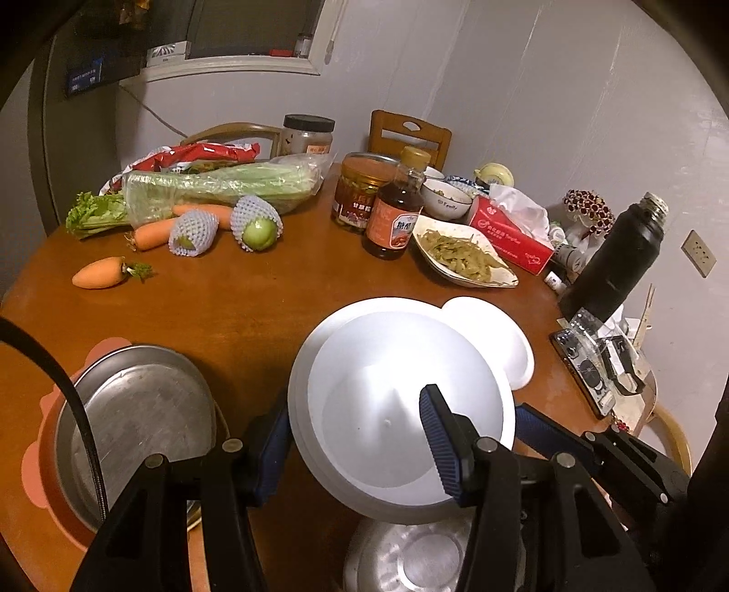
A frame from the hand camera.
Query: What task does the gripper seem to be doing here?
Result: It seems to be handling a white bowl over the table.
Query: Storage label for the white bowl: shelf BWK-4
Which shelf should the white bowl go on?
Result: Shelf BWK-4
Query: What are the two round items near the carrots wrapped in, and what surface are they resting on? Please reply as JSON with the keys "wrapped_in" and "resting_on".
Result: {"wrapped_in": "white foam netting", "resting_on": "wooden table"}
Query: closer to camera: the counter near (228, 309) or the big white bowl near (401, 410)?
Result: The big white bowl.
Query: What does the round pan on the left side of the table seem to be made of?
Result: It seems to be made of metal.
